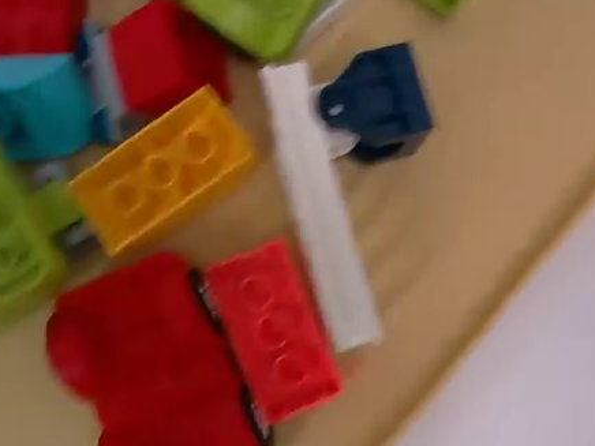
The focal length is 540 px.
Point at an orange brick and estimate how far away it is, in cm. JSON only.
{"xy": [165, 171], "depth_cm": 19.4}
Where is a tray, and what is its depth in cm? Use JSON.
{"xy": [472, 227], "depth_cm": 21.1}
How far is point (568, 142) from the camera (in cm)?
21.1
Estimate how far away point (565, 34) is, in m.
0.21
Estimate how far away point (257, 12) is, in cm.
18.5
